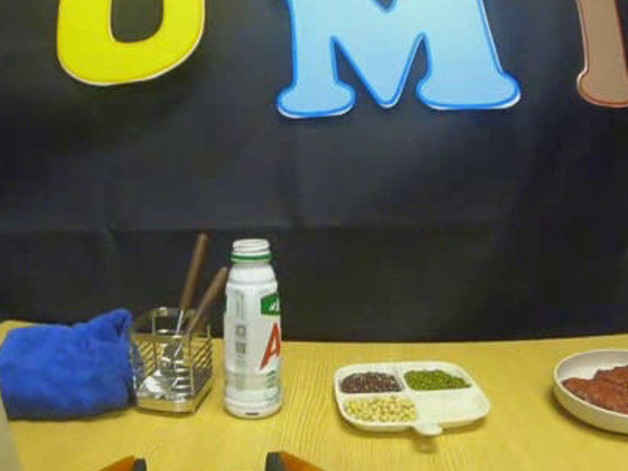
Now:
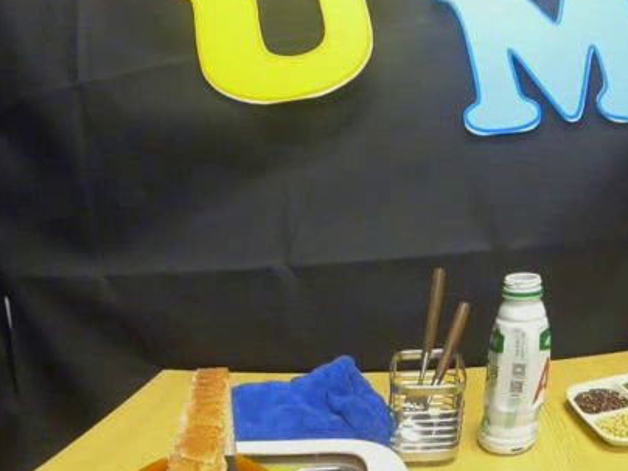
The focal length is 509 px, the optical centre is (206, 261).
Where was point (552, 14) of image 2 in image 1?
[386, 3]
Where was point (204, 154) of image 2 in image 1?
[50, 129]
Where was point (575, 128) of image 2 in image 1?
[391, 113]
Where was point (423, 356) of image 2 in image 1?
[178, 315]
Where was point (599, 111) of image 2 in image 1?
[418, 97]
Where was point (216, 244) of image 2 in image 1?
[53, 209]
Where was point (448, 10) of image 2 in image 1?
[282, 0]
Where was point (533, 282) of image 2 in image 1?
[260, 246]
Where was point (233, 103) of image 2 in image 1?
[78, 84]
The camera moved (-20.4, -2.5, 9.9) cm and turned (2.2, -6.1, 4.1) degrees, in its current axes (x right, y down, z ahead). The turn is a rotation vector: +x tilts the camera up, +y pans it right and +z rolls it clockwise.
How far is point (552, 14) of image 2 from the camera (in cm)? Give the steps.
In image 1: (386, 3)
Lens distortion: too large to triangulate
Estimated depth ≈ 55.4 cm
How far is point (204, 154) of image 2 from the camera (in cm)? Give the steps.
In image 1: (50, 129)
Lens distortion: too large to triangulate
Estimated depth ≈ 81.1 cm
